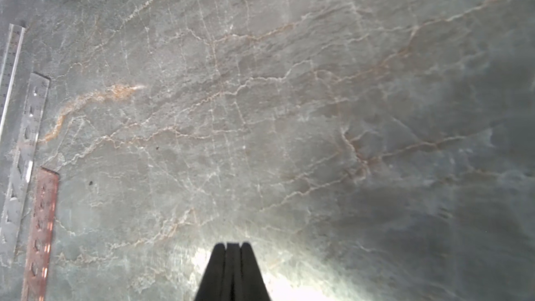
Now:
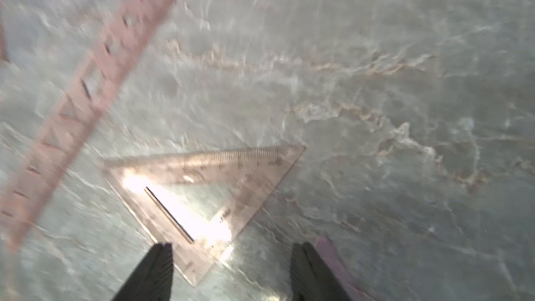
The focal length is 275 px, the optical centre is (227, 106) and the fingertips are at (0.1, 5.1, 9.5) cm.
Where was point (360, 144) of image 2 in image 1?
out of view
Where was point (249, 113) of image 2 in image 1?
[110, 296]
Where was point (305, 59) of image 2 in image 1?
[126, 240]
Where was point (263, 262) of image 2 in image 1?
out of view
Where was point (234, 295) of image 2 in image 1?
out of view
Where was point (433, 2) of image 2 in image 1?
[178, 165]
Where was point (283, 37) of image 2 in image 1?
[111, 227]
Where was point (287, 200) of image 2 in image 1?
out of view
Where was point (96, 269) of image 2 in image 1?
out of view
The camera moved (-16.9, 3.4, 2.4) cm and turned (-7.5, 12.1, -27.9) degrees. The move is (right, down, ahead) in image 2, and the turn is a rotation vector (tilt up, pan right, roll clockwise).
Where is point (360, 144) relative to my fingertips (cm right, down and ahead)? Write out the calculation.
Match in image 1: out of view, so can't triangulate
Depth by eye ≈ 13.2 cm
Right of the camera = (x - centre x) × depth / focal length = (360 - 227) × 13.2 / 275 = 6.4 cm
Down from the camera = (y - centre y) × depth / focal length = (144 - 106) × 13.2 / 275 = 1.8 cm
From the fingertips = (right, down, depth) - fingertips = (6.4, 1.8, 13.2) - (0.1, 5.1, 9.5) = (6.3, -3.3, 3.7) cm
Between the fingers? no
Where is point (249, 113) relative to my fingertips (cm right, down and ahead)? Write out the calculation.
Match in image 1: (110, 296)
Lens distortion: small
With the camera's turn undone = (110, 296) rotated by (7.5, -12.1, 27.9) degrees = (-31, 177)
Disparity in x = -31 - 249 = -280 px
Pixels from centre = -31 - 227 = -258 px
Depth = (focal length × move right - pixels from centre × move ahead) / disparity = (275 × (-16.9) - (-258) × 2.4) / (-280) = (-4647.5 - (-619.2)) / (-280) = -4028.3 / (-280) = 14.4 cm
Right of the camera = (x - centre x) × depth / focal length = (249 - 227) × 14.4 / 275 = 1.2 cm
Down from the camera = (y - centre y) × depth / focal length = (113 - 106) × 14.4 / 275 = 0.4 cm
From the fingertips = (right, down, depth) - fingertips = (1.2, 0.4, 14.4) - (0.1, 5.1, 9.5) = (1.1, -4.7, 4.9) cm
Between the fingers? no
